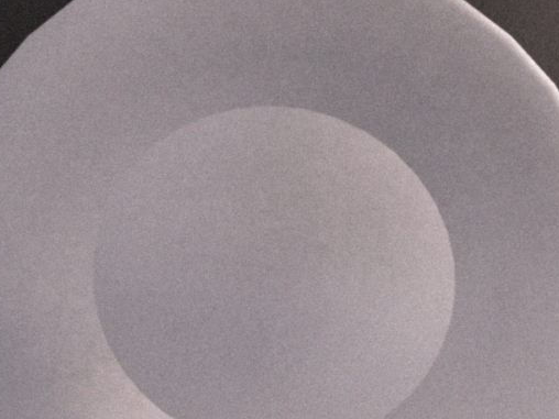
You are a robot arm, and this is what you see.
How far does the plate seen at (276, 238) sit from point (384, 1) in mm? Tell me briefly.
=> Point (384, 1) and the plate seen at (276, 238) are 82 mm apart.
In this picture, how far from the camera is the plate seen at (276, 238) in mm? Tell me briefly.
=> The z-distance from the camera to the plate seen at (276, 238) is 225 mm.
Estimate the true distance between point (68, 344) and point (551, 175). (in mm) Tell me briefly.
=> The estimated distance from point (551, 175) to point (68, 344) is 168 mm.
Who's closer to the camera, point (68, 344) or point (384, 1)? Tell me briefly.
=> Depth-wise, of point (68, 344) and point (384, 1), the nearer is point (384, 1).
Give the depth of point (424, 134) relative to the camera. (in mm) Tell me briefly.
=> The distance from the camera to point (424, 134) is 210 mm.
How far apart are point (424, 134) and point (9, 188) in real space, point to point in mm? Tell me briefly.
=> The estimated distance from point (9, 188) to point (424, 134) is 132 mm.
